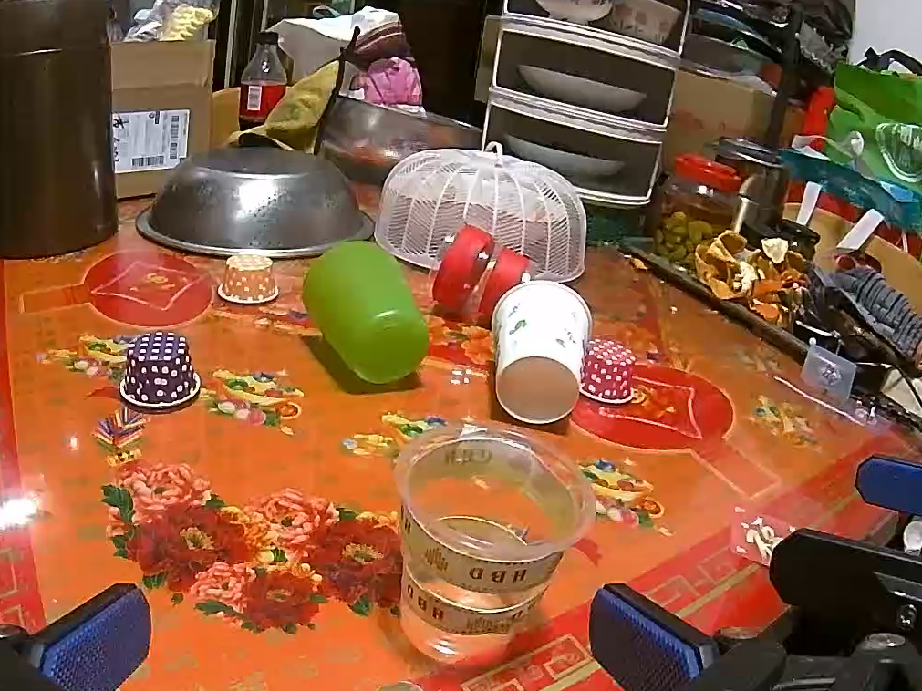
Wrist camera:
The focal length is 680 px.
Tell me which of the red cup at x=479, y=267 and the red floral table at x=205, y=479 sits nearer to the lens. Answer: the red floral table
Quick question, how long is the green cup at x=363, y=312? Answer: 9.8 centimeters
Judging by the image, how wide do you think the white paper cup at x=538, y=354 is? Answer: 5.6 centimeters
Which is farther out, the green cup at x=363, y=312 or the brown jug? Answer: the brown jug
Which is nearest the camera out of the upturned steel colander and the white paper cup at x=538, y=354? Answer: the white paper cup
